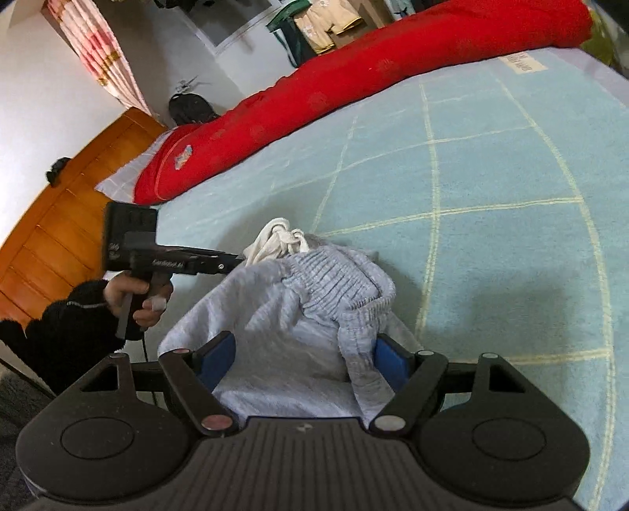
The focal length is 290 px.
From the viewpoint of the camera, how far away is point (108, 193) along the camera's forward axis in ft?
3.976

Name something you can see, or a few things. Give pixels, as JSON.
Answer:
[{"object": "fuzzy black sleeve", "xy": [59, 333]}]

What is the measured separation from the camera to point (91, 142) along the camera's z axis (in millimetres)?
1179

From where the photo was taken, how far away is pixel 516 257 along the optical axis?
0.196 metres

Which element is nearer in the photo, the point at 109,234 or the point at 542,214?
the point at 542,214

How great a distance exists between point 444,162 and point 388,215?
0.102 metres

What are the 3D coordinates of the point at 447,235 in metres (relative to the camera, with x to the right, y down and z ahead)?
(0.123, -0.034, 0.249)

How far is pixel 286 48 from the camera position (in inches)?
61.50

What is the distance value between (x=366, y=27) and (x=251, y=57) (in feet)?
4.253

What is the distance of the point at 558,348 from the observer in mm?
140

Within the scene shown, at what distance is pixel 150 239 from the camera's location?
1.115 feet

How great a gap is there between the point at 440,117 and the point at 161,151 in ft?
4.082

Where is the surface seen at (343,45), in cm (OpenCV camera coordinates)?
(18.8, -138.3, 138.4)

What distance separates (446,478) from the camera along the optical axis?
1.54 inches

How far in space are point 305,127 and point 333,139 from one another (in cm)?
18.5

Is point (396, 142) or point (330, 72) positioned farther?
point (330, 72)

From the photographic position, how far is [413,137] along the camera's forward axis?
381mm

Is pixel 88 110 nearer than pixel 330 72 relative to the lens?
No
